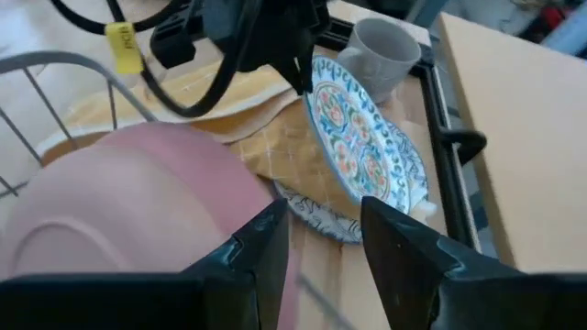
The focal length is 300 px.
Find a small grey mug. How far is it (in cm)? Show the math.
Pixel: (373, 56)
Edge pixels: (351, 35), (404, 77)
Apparent size = sqrt((404 - 351)^2 + (77 - 35)^2) = 68 px
Real size ≈ 9.6 cm
Depth = focal length * real size / apparent size = 300 * 9.6 / 68 = 42.4 cm
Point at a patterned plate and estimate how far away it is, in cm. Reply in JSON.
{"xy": [361, 154], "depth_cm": 35.1}
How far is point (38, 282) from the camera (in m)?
0.034
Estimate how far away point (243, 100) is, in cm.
35.3
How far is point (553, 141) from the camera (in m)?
0.563
